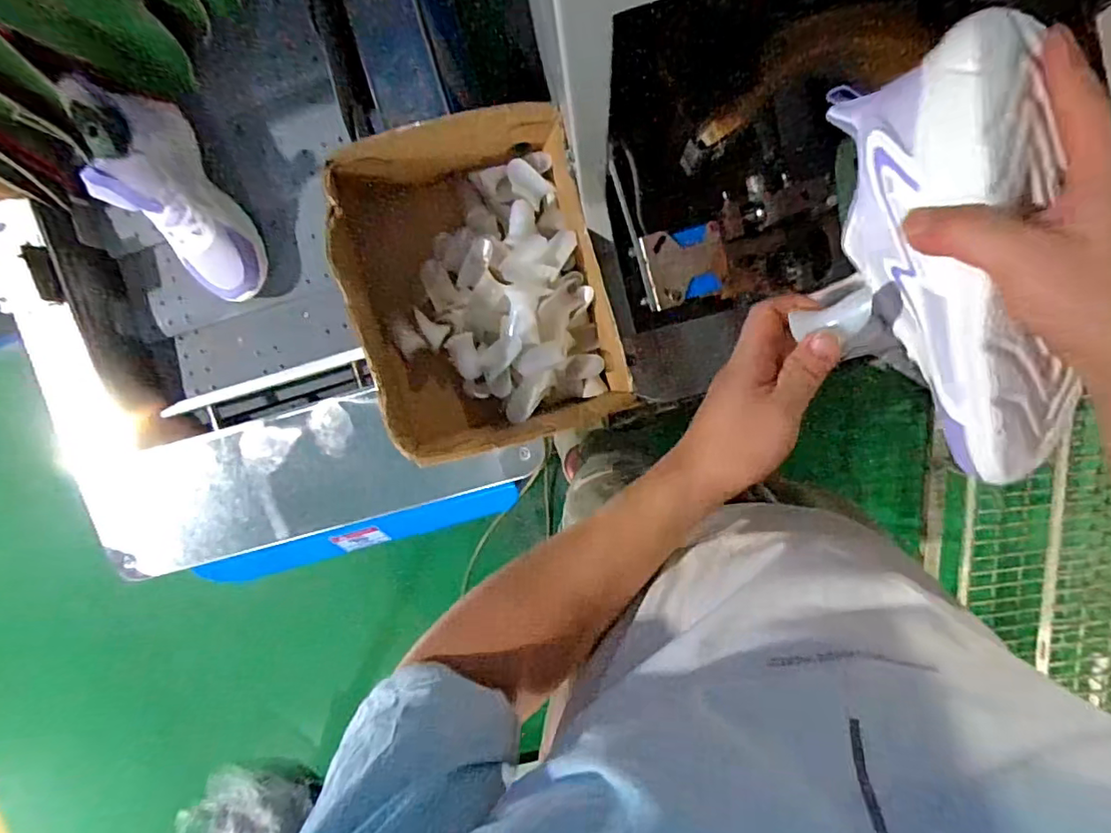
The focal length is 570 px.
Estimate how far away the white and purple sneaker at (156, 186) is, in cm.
64.9
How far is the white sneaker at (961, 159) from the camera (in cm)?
33.9
